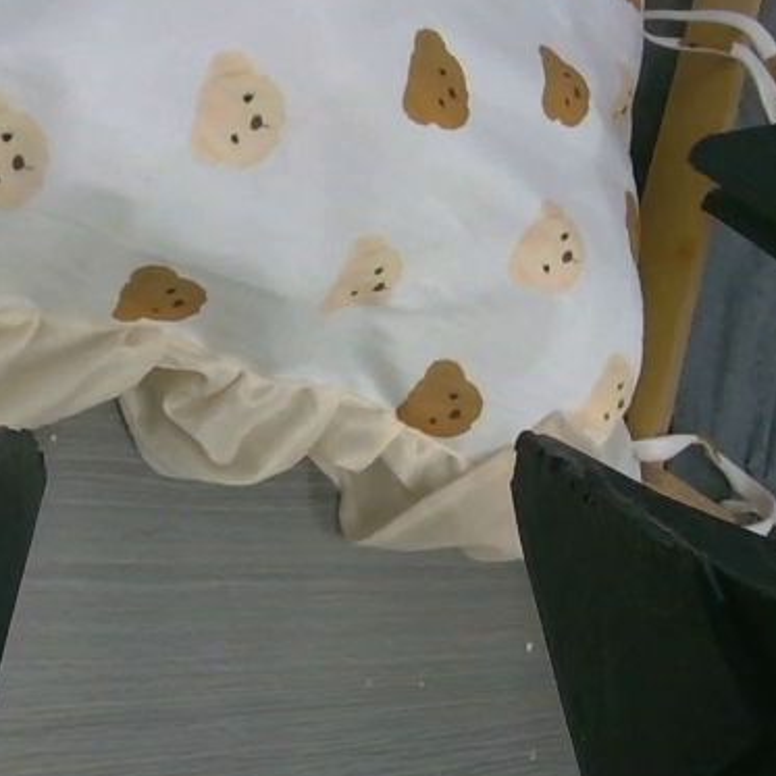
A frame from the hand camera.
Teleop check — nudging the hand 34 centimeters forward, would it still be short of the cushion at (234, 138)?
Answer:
no
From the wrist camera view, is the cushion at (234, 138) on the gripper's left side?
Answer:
yes
